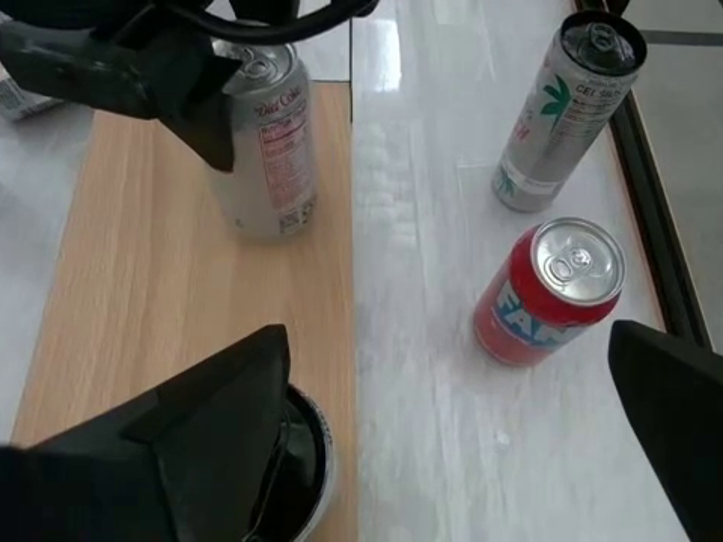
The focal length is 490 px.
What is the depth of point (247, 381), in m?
0.081
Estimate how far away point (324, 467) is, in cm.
14.1
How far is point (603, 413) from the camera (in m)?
0.360
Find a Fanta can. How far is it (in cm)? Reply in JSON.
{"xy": [547, 292], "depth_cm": 26.3}
